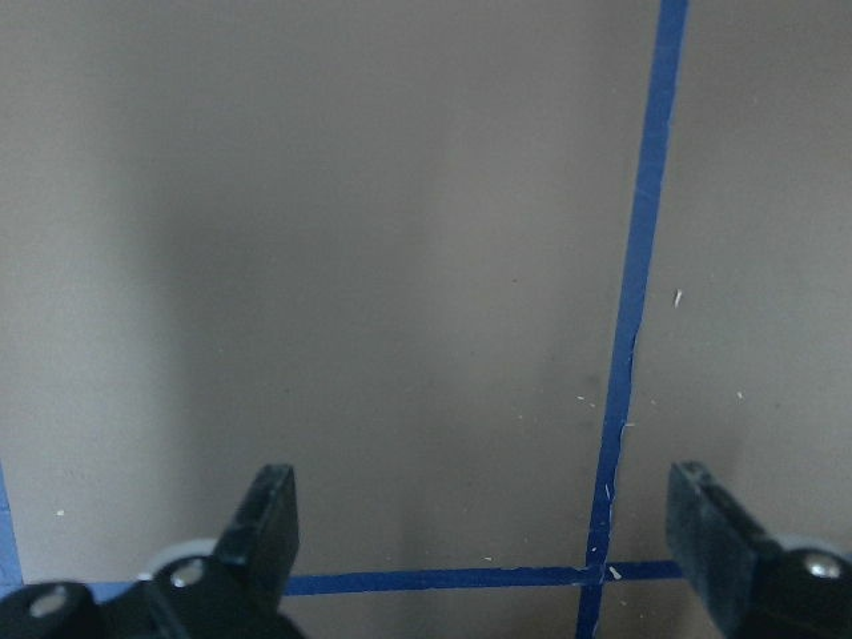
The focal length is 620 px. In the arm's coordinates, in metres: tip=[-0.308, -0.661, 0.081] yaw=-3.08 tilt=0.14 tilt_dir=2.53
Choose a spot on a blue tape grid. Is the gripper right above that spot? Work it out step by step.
Blue tape grid: pixel (637, 245)
Going straight down, the gripper lands at: (448, 359)
Gap right in the image ≈ 0.071 m
Gap up in the image ≈ 0.042 m
Image right, in the arm's axes = (cos(yaw), sin(yaw)) = (cos(-3.08), sin(-3.08)) = (-0.998, -0.062)
Image up, in the arm's axes = (-sin(yaw), cos(yaw)) = (0.062, -0.998)
Move = gap right × image right + gap up × image up = 0.071 × (-0.998, -0.062) + 0.042 × (0.062, -0.998) = (-0.068, -0.046) m
New position = tip + move = (-0.308, -0.661) + (-0.068, -0.046) = (-0.376, -0.707) m
Length of the move = √((-0.068)² + (-0.046)²) = 0.082 m
Lined up (within 0.02 m)? 0.082 ≥ 0.02, so no
